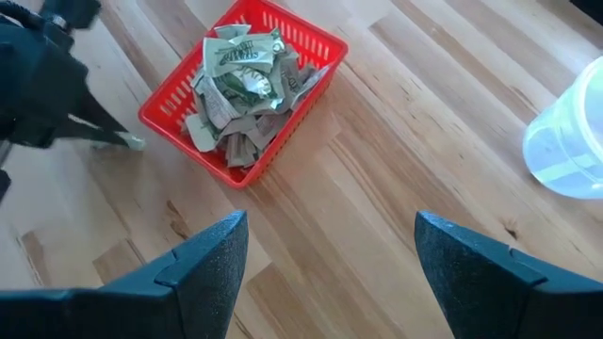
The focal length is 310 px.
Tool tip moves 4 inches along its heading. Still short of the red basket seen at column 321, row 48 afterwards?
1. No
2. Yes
2

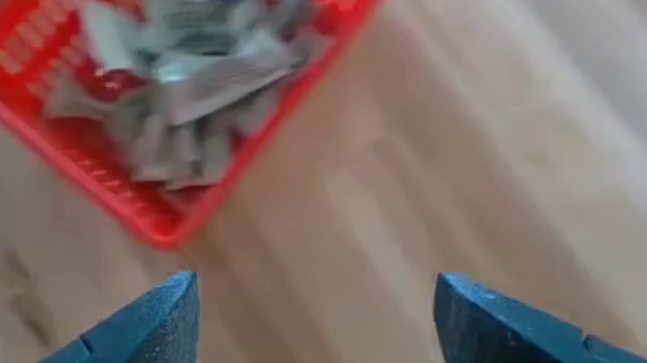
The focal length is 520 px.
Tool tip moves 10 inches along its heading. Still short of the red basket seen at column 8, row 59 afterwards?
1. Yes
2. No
2

